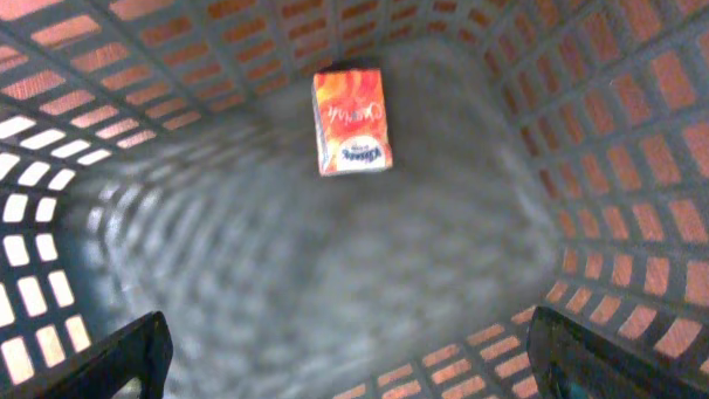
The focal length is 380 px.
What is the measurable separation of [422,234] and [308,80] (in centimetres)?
15.0

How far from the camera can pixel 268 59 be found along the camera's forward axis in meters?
0.25

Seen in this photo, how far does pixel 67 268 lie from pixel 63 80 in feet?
0.52

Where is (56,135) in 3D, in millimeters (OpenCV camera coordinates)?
(-188, -41, 236)

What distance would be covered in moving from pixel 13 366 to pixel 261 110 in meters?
0.22

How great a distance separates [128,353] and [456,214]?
10.20 inches

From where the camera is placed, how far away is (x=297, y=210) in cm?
30.0

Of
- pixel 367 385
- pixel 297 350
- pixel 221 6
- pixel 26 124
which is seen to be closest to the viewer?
pixel 221 6

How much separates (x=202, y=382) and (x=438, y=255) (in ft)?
0.67

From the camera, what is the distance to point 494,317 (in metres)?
0.29

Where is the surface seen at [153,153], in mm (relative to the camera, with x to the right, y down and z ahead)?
(-158, -36, 297)

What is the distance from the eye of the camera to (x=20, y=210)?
258 millimetres

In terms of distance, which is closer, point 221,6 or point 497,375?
point 221,6

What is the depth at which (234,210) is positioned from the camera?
0.981 ft

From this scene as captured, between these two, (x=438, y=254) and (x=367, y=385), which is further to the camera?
(x=438, y=254)

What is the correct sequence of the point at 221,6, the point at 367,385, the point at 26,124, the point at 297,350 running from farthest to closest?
the point at 297,350
the point at 367,385
the point at 26,124
the point at 221,6

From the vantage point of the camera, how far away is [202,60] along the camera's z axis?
0.743ft

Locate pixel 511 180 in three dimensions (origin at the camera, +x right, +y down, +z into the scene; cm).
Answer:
(12.6, -1.5, 30.4)

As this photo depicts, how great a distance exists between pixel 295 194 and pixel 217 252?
0.249 ft

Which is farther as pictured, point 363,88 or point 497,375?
point 363,88

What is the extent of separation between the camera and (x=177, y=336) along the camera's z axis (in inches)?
11.49

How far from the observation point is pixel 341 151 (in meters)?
0.27

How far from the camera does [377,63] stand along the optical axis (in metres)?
0.30
